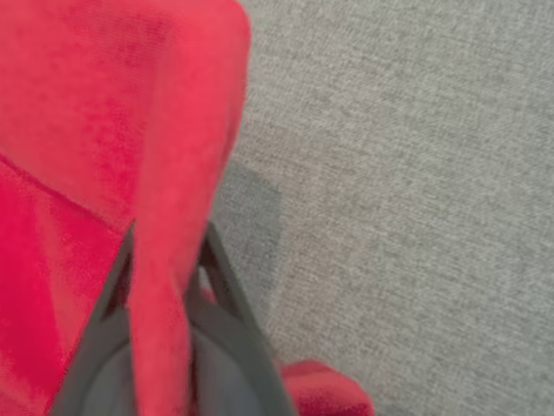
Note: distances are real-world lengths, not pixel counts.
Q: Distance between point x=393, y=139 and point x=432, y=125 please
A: Estimated: 1.1 cm.
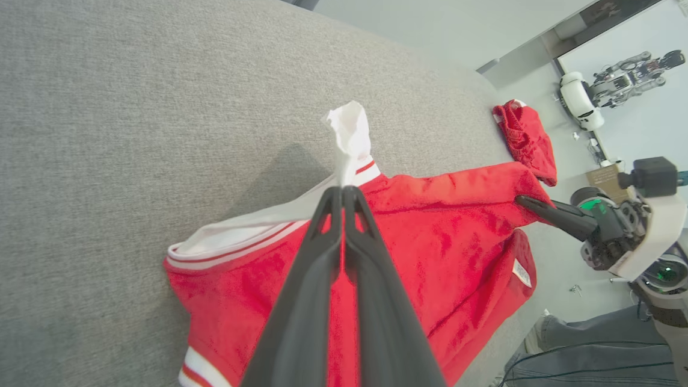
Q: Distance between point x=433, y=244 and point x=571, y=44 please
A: Estimated: 390.1 cm.
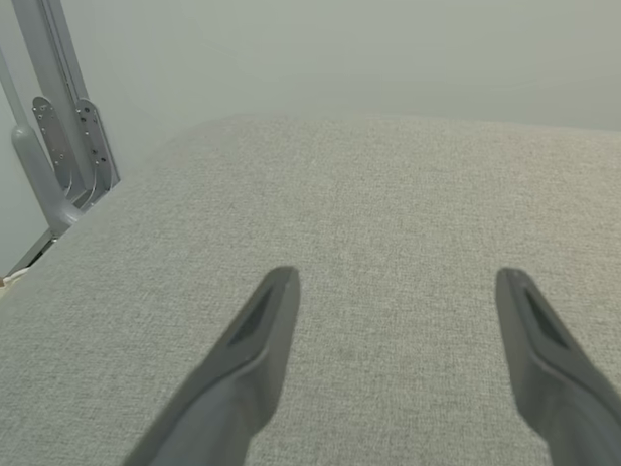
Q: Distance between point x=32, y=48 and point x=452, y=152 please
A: Estimated: 73.3 cm.
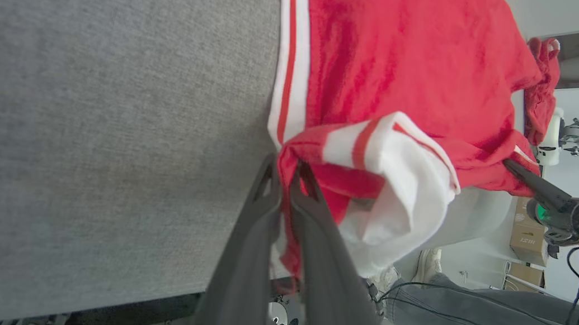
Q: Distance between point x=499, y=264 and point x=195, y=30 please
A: Estimated: 281.2 cm.
